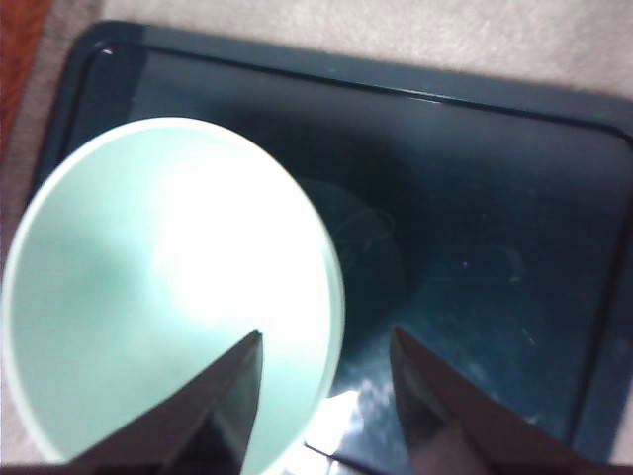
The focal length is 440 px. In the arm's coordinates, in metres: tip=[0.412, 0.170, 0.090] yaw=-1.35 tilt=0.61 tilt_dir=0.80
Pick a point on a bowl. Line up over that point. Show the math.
Bowl: pixel (167, 296)
Where the gripper would land: (333, 341)
Offset right in the image ≈ -0.090 m
Offset up in the image ≈ 0.012 m
Image right, in the arm's axes = (cos(yaw), sin(yaw)) = (cos(-1.35), sin(-1.35)) = (0.219, -0.976)
Image up, in the arm's axes = (-sin(yaw), cos(yaw)) = (0.976, 0.219)
Move = offset right × image right + offset up × image up = -0.090 × (0.219, -0.976) + 0.012 × (0.976, 0.219) = (-0.008, 0.090) m
Target = tip + move = (0.412, 0.170) + (-0.008, 0.090) = (0.404, 0.260) m
Length of the move = √((-0.008)² + 0.090²) = 0.090 m
Lined up before moving (within 0.02 m)? 0.090 ≥ 0.02, so no
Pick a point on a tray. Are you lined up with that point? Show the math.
Tray: pixel (496, 247)
Where the gripper would land: (333, 341)
Offset right in the image ≈ 0.045 m
Offset up in the image ≈ 0.031 m
Image right, in the arm's axes = (cos(yaw), sin(yaw)) = (cos(-1.35), sin(-1.35)) = (0.219, -0.976)
Image up, in the arm's axes = (-sin(yaw), cos(yaw)) = (0.976, 0.219)
Move = offset right × image right + offset up × image up = 0.045 × (0.219, -0.976) + 0.031 × (0.976, 0.219) = (0.040, -0.037) m
Target = tip + move = (0.412, 0.170) + (0.040, -0.037) = (0.452, 0.133) m
Length of the move = √(0.040² + (-0.037)²) = 0.054 m
Lined up (within 0.02 m)? 0.054 ≥ 0.02, so no
